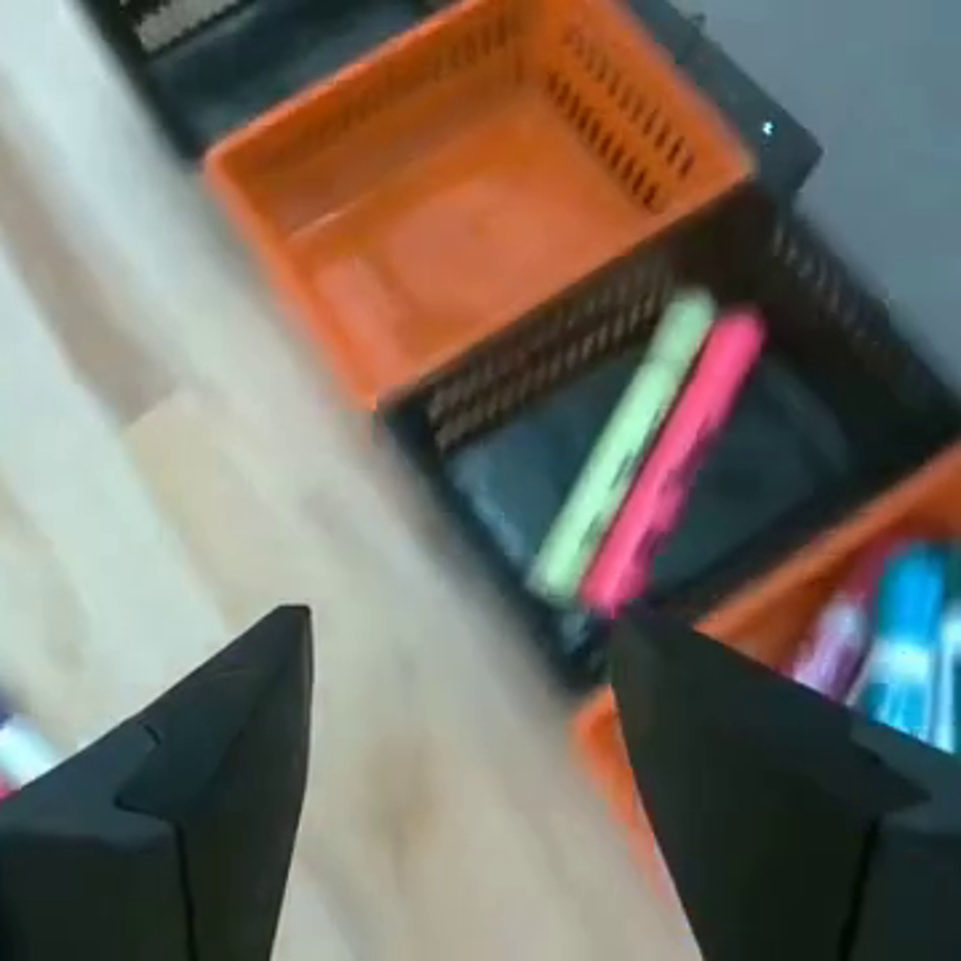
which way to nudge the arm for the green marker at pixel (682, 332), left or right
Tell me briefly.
Right, as far as I can tell.

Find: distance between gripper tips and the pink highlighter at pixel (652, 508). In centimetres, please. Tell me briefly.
Estimated at 20.4 cm.

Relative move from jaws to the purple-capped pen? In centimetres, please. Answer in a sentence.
The move is 13.9 cm to the left, 13.9 cm down and 15.5 cm forward.

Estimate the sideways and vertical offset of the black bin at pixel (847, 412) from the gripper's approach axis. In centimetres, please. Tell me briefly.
It's 15.3 cm to the right and 2.7 cm down.

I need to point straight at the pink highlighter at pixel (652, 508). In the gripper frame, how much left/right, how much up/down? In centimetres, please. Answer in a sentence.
Move the gripper 8.2 cm to the right and 5.6 cm down.

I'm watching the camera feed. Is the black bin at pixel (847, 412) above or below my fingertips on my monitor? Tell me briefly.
The black bin at pixel (847, 412) appears above the fingertips in the picture.

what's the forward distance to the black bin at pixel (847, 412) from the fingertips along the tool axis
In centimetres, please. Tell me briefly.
About 19.6 cm, forward only.

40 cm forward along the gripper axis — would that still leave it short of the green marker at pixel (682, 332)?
Nope.

